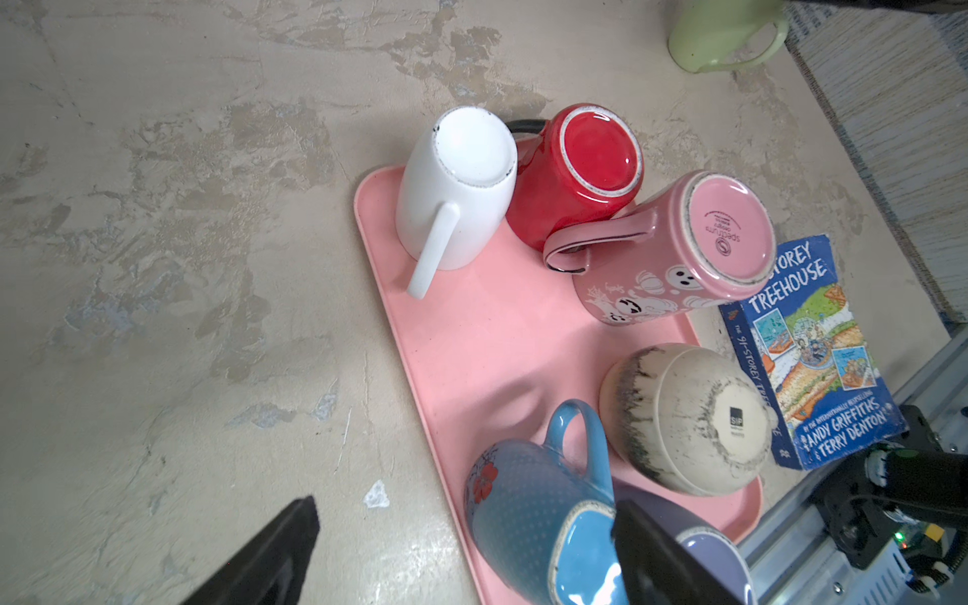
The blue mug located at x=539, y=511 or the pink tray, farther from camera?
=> When the blue mug located at x=539, y=511 and the pink tray are compared by camera distance, the farther is the pink tray.
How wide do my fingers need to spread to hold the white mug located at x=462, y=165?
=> The breadth of the white mug located at x=462, y=165 is about 7.0 centimeters.
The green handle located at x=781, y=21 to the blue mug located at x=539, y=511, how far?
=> The 3D distance between the green handle located at x=781, y=21 and the blue mug located at x=539, y=511 comes to 49.2 centimeters.
